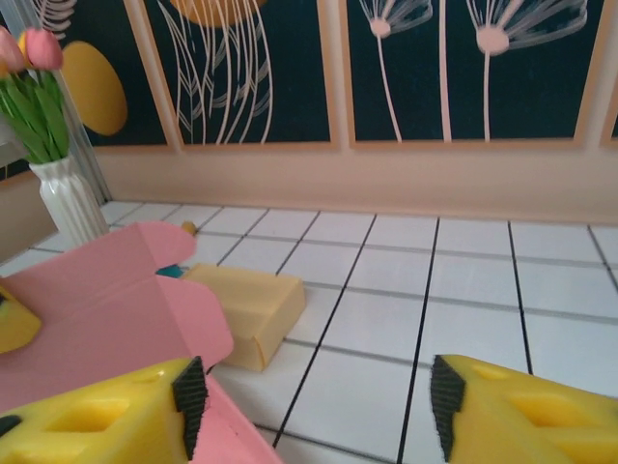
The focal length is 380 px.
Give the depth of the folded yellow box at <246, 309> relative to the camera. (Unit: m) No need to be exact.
0.40 meters
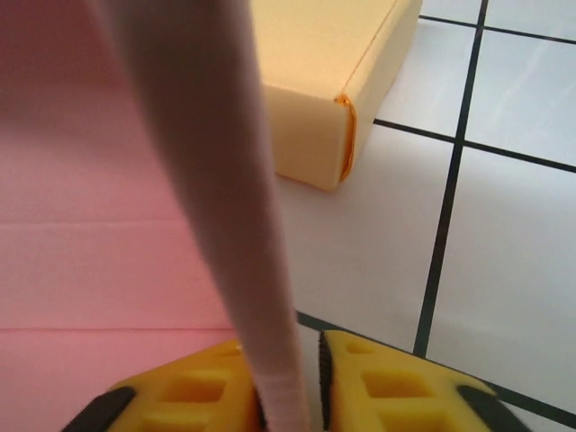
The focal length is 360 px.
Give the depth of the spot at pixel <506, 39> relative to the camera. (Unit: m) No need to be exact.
0.20 meters
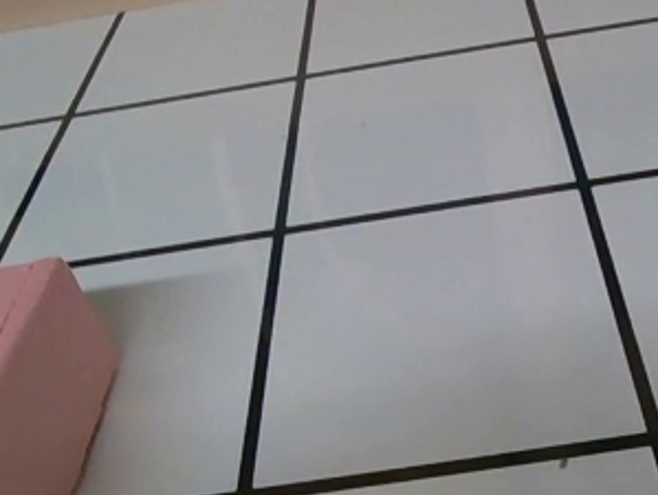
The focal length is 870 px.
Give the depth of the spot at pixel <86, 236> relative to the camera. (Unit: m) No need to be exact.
0.31 meters
